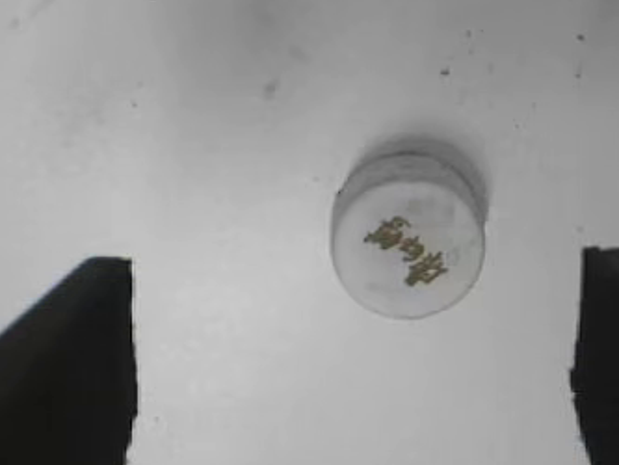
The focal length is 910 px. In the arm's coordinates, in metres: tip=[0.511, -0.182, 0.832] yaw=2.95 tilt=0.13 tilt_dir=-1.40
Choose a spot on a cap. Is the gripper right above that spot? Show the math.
Cap: at (408, 235)
Spot straight below the gripper: (366, 205)
Error right in the picture: about 0.007 m
Error up in the picture: about -0.006 m
Picture right, in the arm's axes = (cos(yaw), sin(yaw)) = (cos(2.95), sin(2.95)) = (-0.982, 0.190)
Picture up, in the arm's axes = (-sin(yaw), cos(yaw)) = (-0.190, -0.982)
Move = error right * picture right + error up * picture up = 0.007 * (-0.982, 0.190) + (-0.006) * (-0.190, -0.982) = (-0.006, 0.007) m
New position = tip + move = (0.511, -0.182) + (-0.006, 0.007) = (0.505, -0.175) m
Length of the move = sqrt((-0.006)^2 + 0.007^2) = 0.009 m
Lined up (within 0.02 m)? 0.009 < 0.02, so yes
